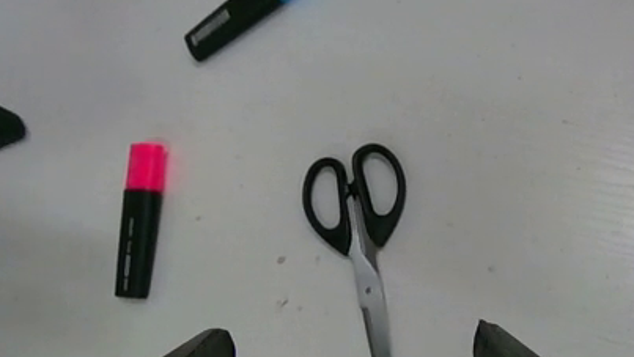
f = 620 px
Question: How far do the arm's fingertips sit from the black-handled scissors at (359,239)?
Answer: 8.6 inches

